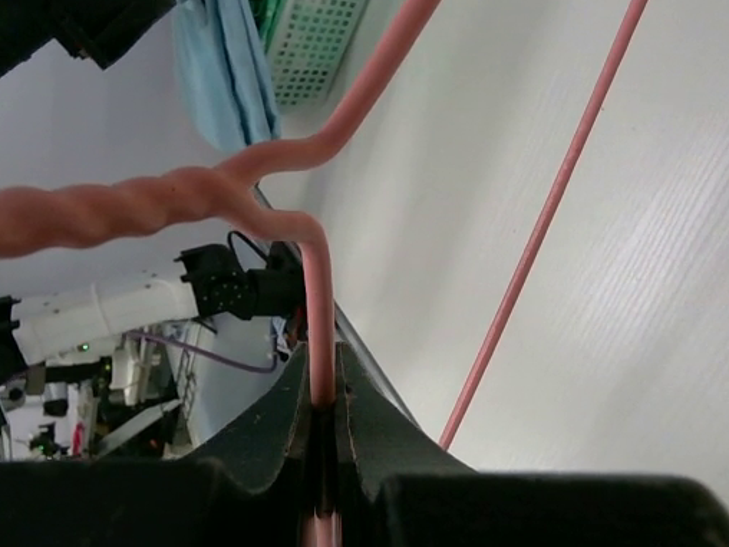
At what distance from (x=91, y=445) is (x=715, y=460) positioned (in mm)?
3145

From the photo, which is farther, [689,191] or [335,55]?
[335,55]

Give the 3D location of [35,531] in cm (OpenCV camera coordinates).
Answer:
(-1.9, 1.5, 3.1)

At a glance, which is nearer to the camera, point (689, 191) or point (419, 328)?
point (689, 191)

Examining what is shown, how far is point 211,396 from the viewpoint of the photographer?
108.3 centimetres

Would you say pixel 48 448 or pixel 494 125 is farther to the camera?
pixel 48 448

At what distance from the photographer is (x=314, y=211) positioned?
0.722 meters

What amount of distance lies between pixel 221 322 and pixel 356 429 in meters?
0.987

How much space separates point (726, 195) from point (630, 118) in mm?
78

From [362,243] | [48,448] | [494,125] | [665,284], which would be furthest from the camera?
[48,448]

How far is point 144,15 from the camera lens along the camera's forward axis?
46.4cm

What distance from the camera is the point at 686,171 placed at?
320mm

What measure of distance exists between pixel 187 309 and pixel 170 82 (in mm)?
386

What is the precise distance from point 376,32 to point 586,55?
287 millimetres

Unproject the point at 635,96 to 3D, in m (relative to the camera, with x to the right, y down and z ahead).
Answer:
(0.165, -0.108, 0.349)

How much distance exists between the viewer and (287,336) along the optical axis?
0.763 metres

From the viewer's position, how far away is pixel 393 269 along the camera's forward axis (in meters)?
0.564

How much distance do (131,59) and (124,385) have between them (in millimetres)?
1031

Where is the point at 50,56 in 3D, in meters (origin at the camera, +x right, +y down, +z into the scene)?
(-0.431, -0.298, 0.749)

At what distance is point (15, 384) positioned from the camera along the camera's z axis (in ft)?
3.340

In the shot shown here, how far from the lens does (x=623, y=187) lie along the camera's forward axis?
1.158ft

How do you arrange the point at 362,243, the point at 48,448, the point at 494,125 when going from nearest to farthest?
the point at 494,125 → the point at 362,243 → the point at 48,448

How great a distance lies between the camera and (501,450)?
1.423 ft
